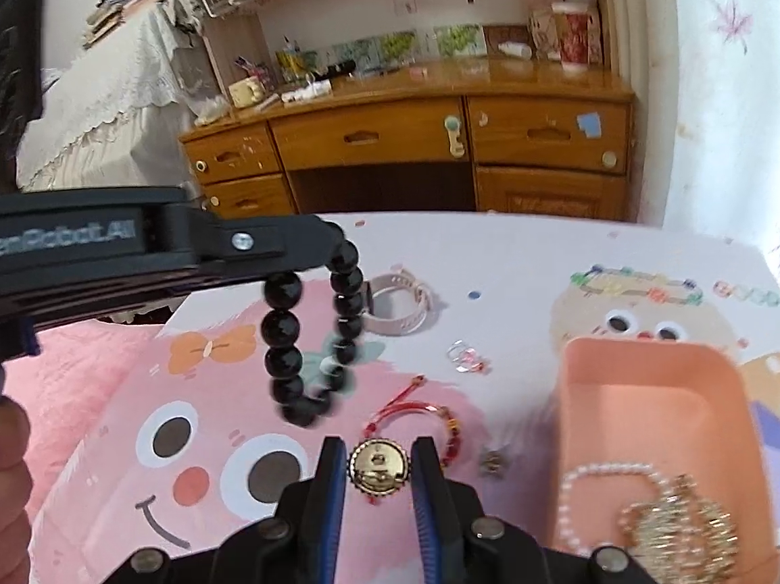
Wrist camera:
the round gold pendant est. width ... 0.8 inches.
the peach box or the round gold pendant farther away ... The peach box.
